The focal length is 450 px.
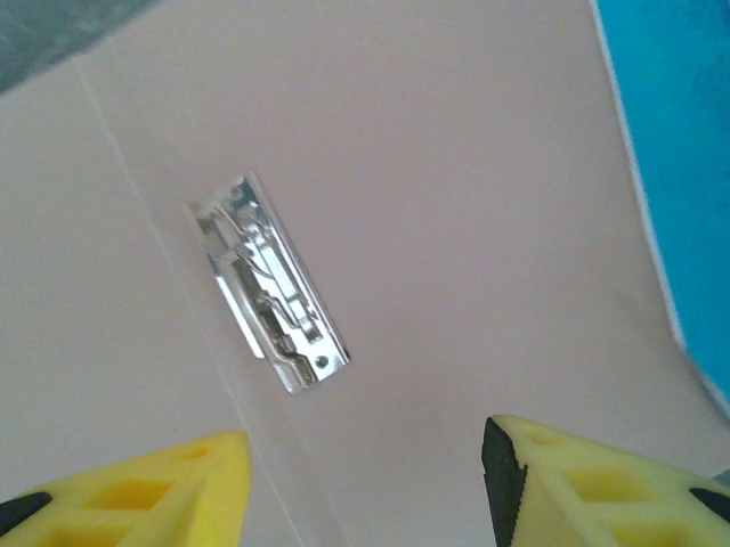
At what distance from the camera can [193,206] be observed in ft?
0.695

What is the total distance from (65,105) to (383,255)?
17.9 cm

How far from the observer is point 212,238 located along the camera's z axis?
0.686 feet

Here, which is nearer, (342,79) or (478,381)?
(478,381)

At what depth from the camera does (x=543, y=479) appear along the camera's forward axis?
0.066 m

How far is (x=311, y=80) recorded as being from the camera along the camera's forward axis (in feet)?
0.696

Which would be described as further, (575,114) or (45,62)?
(45,62)

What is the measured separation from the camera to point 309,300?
0.660 feet

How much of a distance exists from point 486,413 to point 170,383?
0.462 feet

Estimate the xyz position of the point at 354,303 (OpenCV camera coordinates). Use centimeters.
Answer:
(-0.2, 1.3, 19.9)

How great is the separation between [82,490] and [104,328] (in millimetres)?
162

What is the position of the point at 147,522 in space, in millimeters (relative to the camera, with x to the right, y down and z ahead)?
(-29, 34, 61)

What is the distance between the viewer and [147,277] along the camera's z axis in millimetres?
210

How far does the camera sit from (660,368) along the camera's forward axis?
183 mm

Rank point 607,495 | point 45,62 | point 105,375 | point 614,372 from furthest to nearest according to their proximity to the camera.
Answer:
point 45,62
point 105,375
point 614,372
point 607,495

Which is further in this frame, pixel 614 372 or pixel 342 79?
pixel 342 79

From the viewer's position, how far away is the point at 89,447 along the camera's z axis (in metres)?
0.205

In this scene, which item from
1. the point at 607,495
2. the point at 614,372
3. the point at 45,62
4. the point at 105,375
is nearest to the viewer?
the point at 607,495

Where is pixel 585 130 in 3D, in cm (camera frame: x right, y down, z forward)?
(10.0, -6.4, 19.6)

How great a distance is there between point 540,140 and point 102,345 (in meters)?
0.222

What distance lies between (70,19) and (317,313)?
7.90 inches

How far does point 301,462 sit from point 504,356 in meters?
0.099

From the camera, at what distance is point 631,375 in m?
0.184
